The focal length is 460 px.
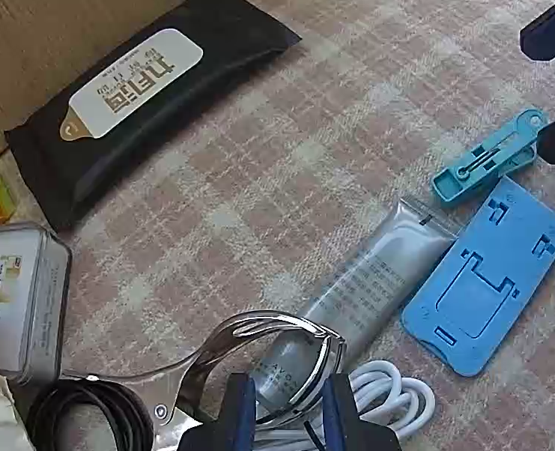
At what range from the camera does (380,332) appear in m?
0.145

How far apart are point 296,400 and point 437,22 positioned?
180 millimetres

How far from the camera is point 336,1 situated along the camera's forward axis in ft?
0.694

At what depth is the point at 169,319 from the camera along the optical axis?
157 mm

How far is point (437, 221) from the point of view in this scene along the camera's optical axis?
0.153 metres

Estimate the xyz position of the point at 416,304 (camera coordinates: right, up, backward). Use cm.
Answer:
(4.5, -2.5, -14.2)

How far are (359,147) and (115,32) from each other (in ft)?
0.439

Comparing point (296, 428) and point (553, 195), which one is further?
point (553, 195)

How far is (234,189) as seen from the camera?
0.571ft

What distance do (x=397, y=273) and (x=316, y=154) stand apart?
0.057 meters

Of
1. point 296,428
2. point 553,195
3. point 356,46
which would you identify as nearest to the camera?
point 296,428

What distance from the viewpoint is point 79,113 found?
0.190 m

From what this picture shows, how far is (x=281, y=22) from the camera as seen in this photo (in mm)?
209

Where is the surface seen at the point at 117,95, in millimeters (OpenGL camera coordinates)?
(-70, 58, -190)

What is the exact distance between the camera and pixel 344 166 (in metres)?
0.171

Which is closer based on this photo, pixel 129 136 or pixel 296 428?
pixel 296 428

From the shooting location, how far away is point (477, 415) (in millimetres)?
129

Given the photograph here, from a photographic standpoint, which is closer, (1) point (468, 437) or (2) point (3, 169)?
(1) point (468, 437)

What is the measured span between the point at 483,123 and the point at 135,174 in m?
0.144

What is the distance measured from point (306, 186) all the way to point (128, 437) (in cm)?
10.9

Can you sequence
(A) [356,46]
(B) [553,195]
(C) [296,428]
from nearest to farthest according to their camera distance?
1. (C) [296,428]
2. (B) [553,195]
3. (A) [356,46]

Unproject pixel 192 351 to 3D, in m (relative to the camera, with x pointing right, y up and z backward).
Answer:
(-0.029, -0.043, -0.151)

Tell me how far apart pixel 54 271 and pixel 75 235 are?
2.2 centimetres
